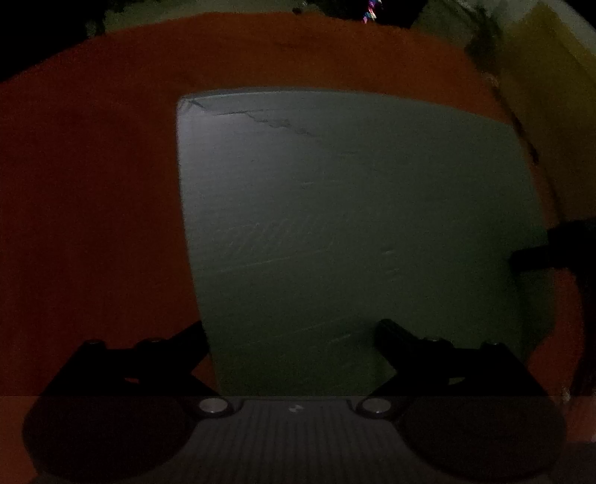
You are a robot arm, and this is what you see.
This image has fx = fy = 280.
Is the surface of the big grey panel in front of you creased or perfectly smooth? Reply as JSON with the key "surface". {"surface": "creased"}
How distant is pixel <388, 28> from the orange cloth seen at <93, 185>? No need to be exact. 36 inches
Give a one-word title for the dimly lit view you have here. Dimness
Which sits closer to the camera, pixel <131, 133> or pixel <335, 65>, in this frame? Pixel <131, 133>
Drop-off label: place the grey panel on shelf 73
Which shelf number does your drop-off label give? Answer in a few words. Shelf 73
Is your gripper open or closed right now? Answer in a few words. It is open
